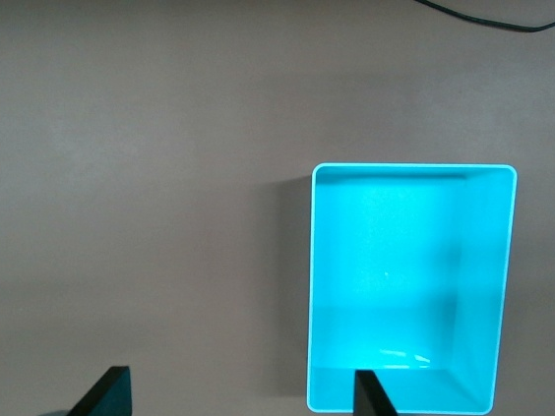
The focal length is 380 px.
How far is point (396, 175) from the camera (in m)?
0.537
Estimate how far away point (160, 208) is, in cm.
56.0
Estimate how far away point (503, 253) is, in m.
0.462
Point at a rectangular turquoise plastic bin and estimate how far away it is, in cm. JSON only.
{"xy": [409, 238], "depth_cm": 55.4}
